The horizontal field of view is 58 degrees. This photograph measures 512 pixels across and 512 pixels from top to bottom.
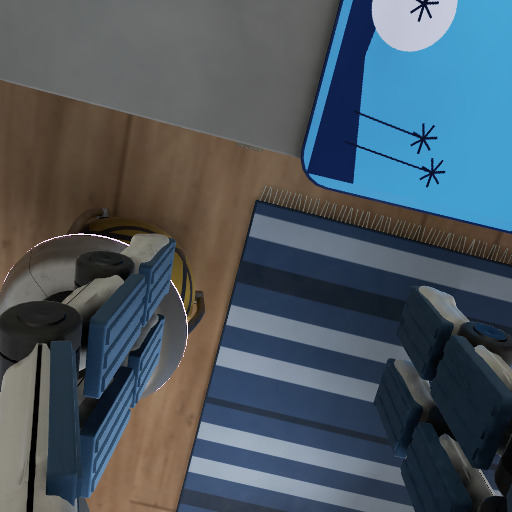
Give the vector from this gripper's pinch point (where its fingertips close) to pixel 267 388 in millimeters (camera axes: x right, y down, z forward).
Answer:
(25, 347, 1177)

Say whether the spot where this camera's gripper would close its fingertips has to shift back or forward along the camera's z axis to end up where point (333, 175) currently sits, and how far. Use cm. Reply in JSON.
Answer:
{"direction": "forward", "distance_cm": 20.9}

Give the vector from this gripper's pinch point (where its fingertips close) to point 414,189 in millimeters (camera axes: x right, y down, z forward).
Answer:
(114, -80, 210)

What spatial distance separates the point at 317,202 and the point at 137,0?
863 mm

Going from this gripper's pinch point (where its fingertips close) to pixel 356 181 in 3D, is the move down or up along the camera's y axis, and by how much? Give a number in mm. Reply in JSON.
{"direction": "up", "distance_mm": 86}

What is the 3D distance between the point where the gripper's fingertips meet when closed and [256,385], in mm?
1222

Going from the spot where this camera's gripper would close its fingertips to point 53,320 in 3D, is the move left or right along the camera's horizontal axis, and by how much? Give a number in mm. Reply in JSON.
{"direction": "left", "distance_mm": 46}

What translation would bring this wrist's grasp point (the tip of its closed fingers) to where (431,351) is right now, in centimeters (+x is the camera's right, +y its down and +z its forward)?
(4.2, -0.2, -1.4)

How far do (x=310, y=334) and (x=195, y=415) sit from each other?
426 millimetres

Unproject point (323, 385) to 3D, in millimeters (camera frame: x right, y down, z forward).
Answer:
(190, 365, 1313)

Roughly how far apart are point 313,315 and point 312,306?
27 mm

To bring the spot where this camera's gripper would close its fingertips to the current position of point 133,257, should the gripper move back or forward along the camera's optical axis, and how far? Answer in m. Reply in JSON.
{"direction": "back", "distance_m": 0.018}

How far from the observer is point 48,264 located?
0.808 metres

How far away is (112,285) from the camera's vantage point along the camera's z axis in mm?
110

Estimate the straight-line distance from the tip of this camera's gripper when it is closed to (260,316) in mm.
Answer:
1114

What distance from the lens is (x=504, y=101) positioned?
0.334 m

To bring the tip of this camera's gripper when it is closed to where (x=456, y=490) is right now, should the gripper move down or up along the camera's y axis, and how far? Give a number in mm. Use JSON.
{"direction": "down", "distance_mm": 26}

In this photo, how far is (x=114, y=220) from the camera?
3.285 ft

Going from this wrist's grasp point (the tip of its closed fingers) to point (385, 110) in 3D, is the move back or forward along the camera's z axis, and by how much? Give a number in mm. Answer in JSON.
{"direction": "forward", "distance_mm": 193}

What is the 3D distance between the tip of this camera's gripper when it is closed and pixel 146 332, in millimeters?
42
